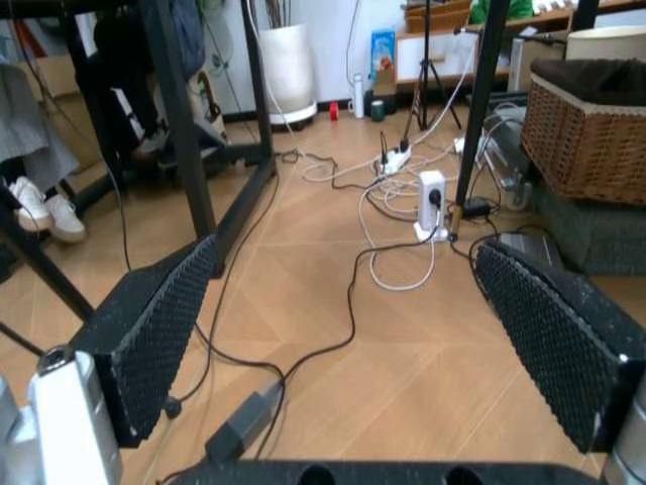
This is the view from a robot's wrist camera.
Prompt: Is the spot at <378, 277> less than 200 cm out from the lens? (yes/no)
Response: yes

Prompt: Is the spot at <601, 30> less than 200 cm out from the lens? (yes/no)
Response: yes

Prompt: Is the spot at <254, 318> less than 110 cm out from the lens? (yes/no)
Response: yes

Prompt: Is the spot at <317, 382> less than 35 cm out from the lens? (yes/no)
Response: no

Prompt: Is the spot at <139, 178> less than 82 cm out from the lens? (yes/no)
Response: no

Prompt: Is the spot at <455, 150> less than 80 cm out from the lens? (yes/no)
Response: no

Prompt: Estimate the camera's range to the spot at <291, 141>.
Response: 204.8 cm

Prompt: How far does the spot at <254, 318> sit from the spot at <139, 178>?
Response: 141.1 cm

